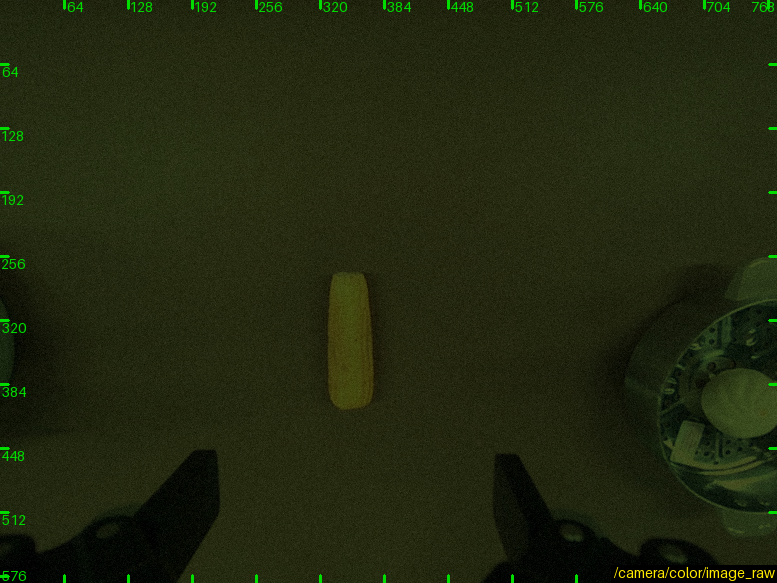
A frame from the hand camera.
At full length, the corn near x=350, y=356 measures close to 153 millimeters.
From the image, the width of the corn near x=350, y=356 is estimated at 51 millimeters.
